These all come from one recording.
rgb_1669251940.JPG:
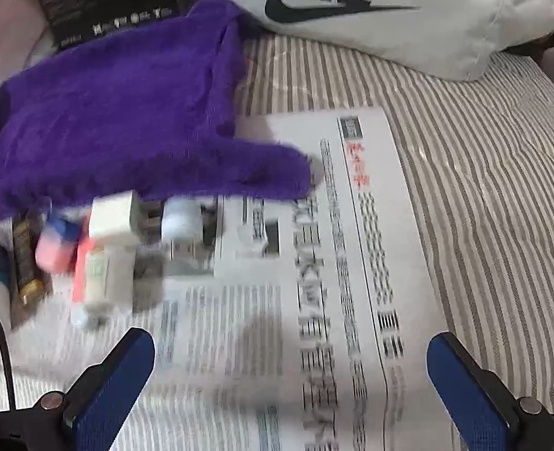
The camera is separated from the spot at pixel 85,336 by 6.2 inches.
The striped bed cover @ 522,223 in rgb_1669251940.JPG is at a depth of 6.9 inches.
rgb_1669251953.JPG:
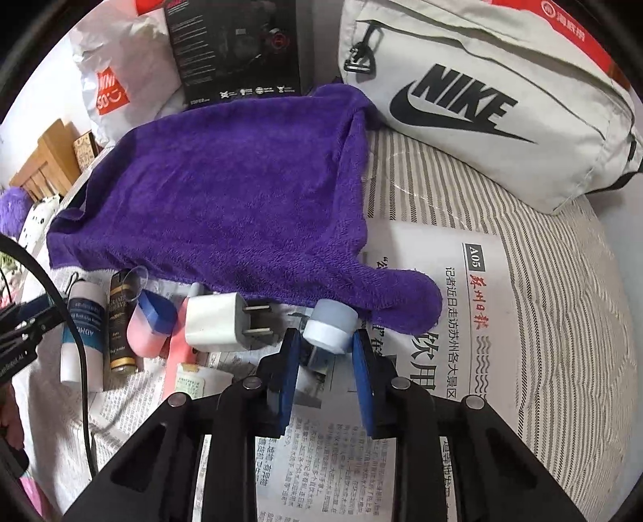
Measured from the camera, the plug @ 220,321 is 4.3 inches away.
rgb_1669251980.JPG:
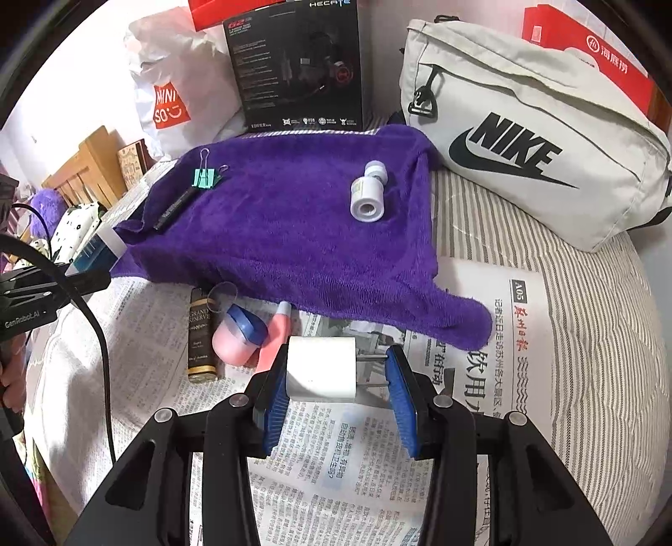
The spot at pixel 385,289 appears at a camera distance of 5.7 inches.
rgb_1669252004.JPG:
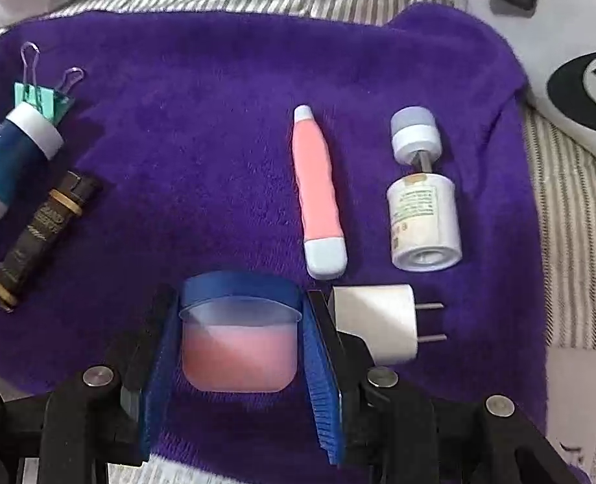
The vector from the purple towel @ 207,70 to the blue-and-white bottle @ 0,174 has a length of 5.1 inches.
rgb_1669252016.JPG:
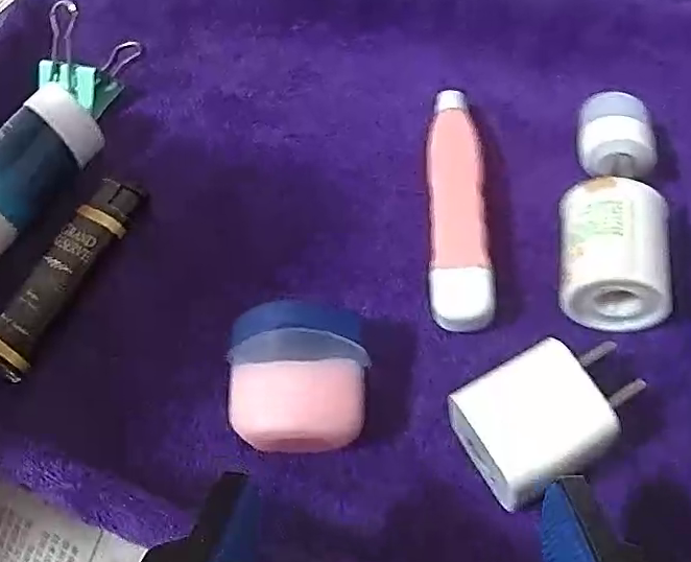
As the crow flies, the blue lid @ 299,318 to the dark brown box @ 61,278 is 3.6 inches.
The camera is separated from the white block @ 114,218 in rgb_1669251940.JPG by 6.7 inches.
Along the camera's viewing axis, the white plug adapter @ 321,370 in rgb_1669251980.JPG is 4.0 inches out.
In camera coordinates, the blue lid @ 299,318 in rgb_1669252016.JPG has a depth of 6.4 inches.
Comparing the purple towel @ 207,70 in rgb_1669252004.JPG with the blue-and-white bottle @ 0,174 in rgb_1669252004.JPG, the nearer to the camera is the blue-and-white bottle.
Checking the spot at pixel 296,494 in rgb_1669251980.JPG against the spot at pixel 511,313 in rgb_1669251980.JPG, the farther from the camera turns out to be the spot at pixel 511,313 in rgb_1669251980.JPG.
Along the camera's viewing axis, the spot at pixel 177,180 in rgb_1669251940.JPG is 7.4 inches out.
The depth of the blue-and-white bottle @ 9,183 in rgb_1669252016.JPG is 8.1 inches.
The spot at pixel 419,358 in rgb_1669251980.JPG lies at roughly 6.2 inches from the camera.
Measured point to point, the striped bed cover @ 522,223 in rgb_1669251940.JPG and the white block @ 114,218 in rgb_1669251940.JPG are 10.1 inches apart.
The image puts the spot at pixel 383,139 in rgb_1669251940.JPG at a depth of 8.1 inches.
